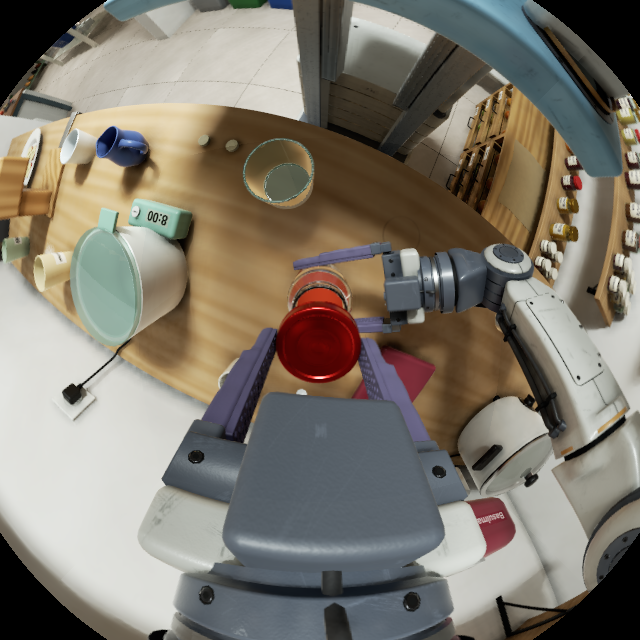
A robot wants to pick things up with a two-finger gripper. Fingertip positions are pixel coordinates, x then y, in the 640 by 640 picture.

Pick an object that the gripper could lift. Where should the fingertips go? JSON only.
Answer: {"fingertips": [[223, 154], [242, 137]]}

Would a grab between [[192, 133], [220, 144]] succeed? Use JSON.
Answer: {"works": true}

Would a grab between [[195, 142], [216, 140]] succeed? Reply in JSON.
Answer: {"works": false, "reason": "slips"}

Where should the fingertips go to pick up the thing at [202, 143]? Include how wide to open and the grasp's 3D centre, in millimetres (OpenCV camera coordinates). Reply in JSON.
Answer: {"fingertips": [[200, 151], [211, 131]], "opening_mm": 42, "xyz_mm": [-198, -310, 283]}

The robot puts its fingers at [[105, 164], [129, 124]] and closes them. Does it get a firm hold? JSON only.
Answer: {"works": true}

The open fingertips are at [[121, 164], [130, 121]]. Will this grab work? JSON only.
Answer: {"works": true}

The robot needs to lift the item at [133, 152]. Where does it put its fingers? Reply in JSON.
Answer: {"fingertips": [[107, 165], [130, 126]]}

